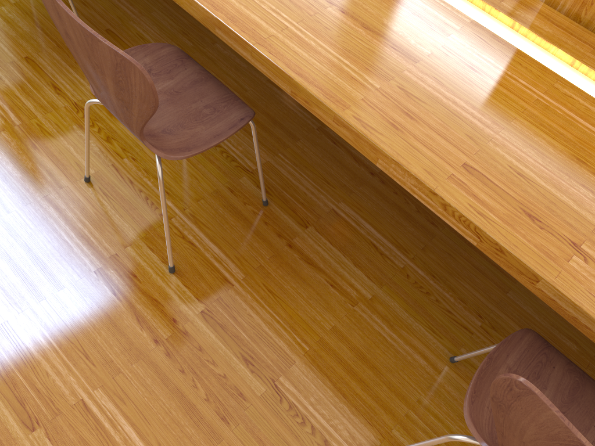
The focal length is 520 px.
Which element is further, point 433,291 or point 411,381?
point 433,291

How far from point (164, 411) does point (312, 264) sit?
1.87 feet

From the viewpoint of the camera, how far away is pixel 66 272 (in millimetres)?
1399

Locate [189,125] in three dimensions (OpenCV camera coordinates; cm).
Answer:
(-26, -24, 126)

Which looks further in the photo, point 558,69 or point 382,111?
point 558,69

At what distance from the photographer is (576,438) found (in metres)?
0.64

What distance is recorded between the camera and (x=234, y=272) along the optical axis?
1.47 meters

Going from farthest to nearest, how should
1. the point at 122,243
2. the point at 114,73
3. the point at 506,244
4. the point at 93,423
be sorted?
the point at 122,243, the point at 93,423, the point at 114,73, the point at 506,244

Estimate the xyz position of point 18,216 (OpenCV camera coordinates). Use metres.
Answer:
(-0.80, -0.02, 1.47)

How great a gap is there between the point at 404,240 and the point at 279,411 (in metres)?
0.66

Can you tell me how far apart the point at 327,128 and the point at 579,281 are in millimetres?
1119

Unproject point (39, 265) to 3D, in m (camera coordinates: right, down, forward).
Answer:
(-0.70, 0.12, 1.40)

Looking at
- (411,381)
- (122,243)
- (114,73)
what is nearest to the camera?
(114,73)

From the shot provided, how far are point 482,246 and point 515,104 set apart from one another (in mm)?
373

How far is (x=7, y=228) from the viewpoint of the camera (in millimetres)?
1446

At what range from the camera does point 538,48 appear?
1.28 metres

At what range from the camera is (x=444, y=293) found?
1532 millimetres

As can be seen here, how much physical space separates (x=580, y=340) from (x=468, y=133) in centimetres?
85

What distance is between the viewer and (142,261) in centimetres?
145

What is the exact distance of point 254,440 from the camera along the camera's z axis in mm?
1233

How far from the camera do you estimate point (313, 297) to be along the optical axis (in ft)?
4.80

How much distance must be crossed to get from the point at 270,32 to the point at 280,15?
7cm

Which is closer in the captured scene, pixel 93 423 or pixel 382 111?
pixel 382 111
